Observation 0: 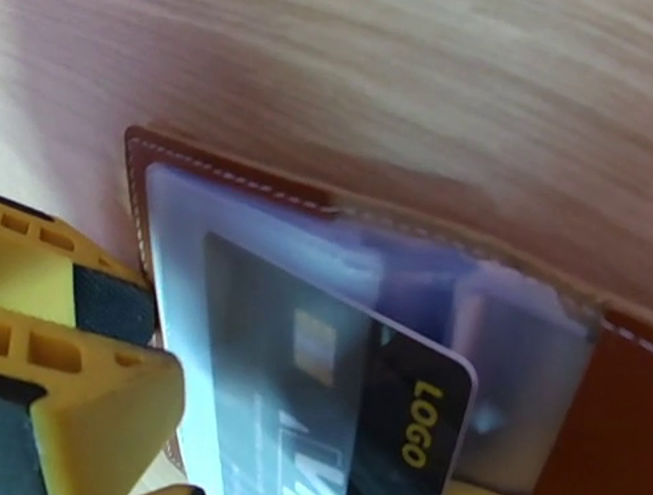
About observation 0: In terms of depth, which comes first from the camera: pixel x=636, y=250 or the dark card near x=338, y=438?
Pixel x=636, y=250
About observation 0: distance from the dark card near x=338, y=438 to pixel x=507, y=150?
5.2 cm
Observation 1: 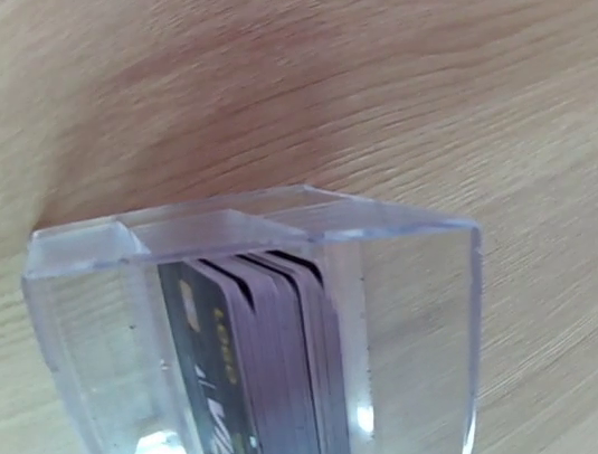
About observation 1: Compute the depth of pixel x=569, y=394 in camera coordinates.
18.3 cm
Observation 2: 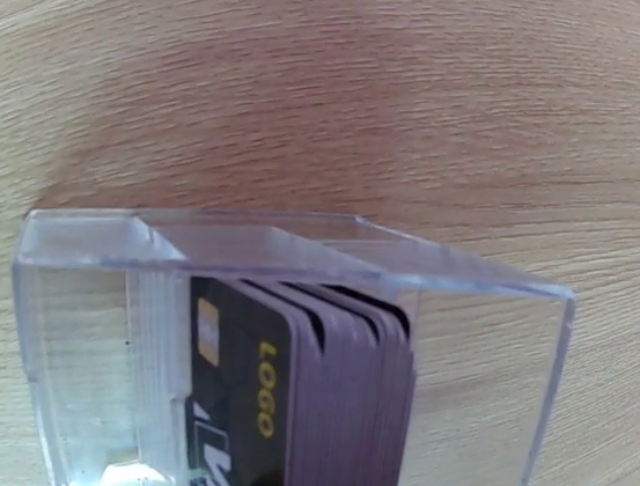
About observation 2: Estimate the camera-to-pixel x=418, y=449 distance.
15.0 cm
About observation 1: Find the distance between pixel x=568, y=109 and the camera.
15.6 cm
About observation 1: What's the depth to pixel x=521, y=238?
16.3 cm
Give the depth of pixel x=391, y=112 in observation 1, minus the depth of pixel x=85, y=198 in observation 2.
2.9 cm
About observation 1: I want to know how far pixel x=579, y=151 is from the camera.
16.0 cm
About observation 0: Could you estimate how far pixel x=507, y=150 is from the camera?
6.9 cm
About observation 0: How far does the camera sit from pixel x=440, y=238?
7.9 cm
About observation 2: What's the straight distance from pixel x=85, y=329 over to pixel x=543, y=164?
14.6 cm
